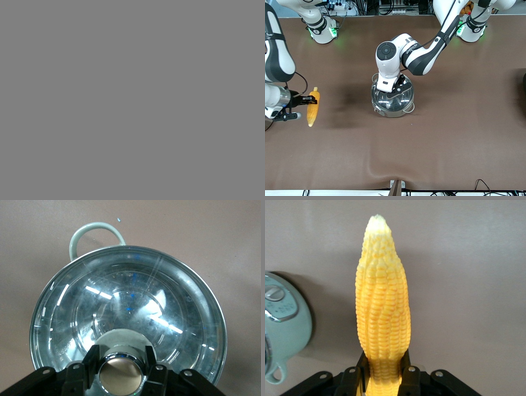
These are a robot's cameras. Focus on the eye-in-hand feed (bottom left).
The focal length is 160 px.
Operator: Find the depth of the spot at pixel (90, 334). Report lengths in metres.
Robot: 0.28
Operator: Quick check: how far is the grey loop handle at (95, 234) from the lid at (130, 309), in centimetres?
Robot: 16
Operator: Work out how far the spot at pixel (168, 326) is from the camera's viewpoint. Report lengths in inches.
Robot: 11
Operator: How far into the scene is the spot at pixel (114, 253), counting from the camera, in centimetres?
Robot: 18
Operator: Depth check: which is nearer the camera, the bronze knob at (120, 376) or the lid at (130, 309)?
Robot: bronze knob
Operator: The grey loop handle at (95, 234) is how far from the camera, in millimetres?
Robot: 304
